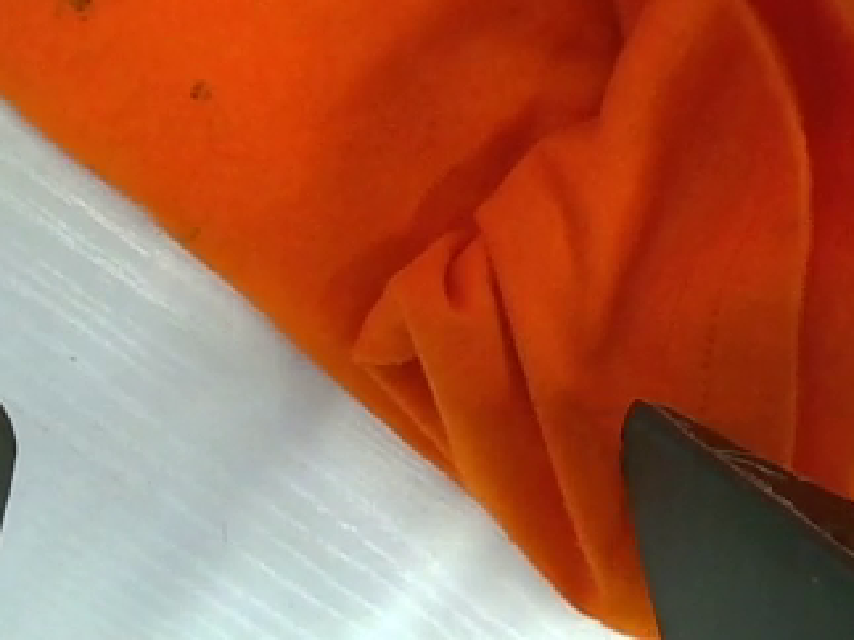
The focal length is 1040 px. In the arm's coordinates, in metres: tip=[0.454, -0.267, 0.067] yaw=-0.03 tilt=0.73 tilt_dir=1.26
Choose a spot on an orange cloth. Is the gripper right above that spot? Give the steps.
Orange cloth: at (601, 33)
Going straight down, the gripper lands at: (254, 354)
Offset right in the image ≈ 0.060 m
Offset up in the image ≈ 0.058 m
Image right, in the arm's axes = (cos(yaw), sin(yaw)) = (cos(-0.03), sin(-0.03)) = (1.000, -0.030)
Image up, in the arm's axes = (-sin(yaw), cos(yaw)) = (0.030, 1.000)
Move = offset right × image right + offset up × image up = 0.060 × (1.000, -0.030) + 0.058 × (0.030, 1.000) = (0.062, 0.056) m
Goal = tip + move = (0.454, -0.267) + (0.062, 0.056) = (0.516, -0.211) m
Length of the move = √(0.062² + 0.056²) = 0.084 m
Lined up (within 0.02 m)? 0.084 ≥ 0.02, so no
